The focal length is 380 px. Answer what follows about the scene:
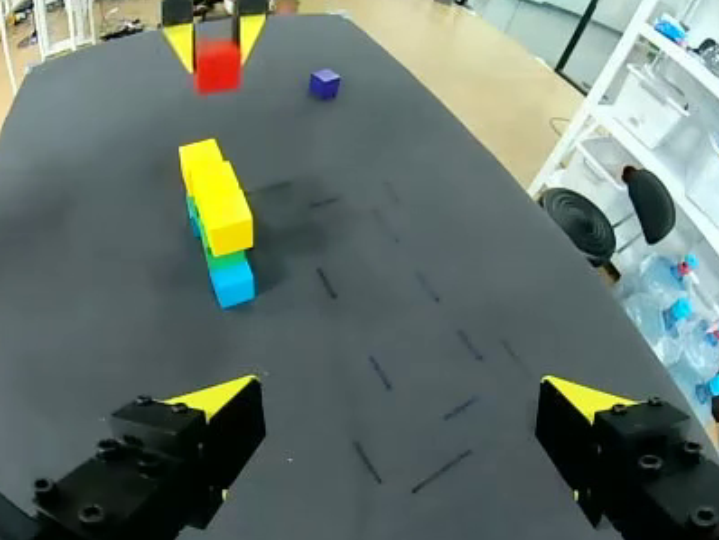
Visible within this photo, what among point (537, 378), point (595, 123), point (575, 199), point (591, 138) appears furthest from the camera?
point (591, 138)

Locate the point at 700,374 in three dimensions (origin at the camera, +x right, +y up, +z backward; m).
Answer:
(0.983, -0.337, -0.762)

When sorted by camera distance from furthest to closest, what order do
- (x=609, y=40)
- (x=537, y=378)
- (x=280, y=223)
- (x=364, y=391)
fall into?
(x=609, y=40)
(x=280, y=223)
(x=537, y=378)
(x=364, y=391)

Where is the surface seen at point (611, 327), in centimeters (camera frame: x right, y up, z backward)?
(27.6, -6.9, -35.5)

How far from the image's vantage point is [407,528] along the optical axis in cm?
22.4

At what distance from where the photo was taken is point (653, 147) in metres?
1.05

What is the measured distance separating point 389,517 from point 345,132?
0.41 m

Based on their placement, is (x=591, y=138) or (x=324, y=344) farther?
(x=591, y=138)

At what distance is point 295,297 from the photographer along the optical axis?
1.037 ft

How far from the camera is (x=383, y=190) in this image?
0.41 metres

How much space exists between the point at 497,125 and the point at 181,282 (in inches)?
81.54

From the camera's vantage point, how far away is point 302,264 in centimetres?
33.5

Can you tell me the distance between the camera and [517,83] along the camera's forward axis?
2362mm

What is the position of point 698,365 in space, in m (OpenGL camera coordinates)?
(1.012, -0.320, -0.798)

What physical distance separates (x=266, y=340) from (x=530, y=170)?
1.85 meters

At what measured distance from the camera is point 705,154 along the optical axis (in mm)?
879

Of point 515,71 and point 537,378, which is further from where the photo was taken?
point 515,71

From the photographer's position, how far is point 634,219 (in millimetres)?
1081

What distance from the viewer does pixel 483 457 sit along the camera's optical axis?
261mm

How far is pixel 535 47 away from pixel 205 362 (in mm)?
3703

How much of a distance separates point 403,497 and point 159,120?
1.566 ft

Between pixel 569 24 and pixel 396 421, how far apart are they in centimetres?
346.5

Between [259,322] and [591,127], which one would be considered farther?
[591,127]
